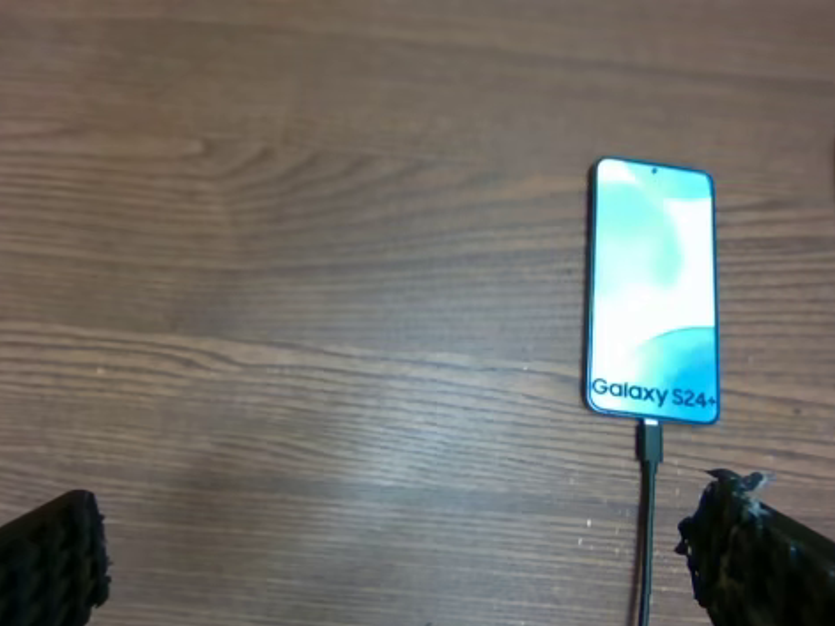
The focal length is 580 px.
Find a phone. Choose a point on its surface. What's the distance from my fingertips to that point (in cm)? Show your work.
Where the fingertips would meet: at (375, 522), depth: about 9.5 cm
Phone: at (653, 276), depth: about 33.6 cm
Forward = object depth - fingertip depth = 33.6 - 9.5 = 24.1 cm
Right of the fingertips: about 16.0 cm
Down from the fingertips: about -5.9 cm
Total distance = sqrt(forward^2 + right^2 + down^2) = sqrt(24.1^2 + 16.0^2 + (-5.9)^2) = 29.5 cm
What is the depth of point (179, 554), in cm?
28.8
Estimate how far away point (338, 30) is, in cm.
37.7
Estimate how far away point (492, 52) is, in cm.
38.0
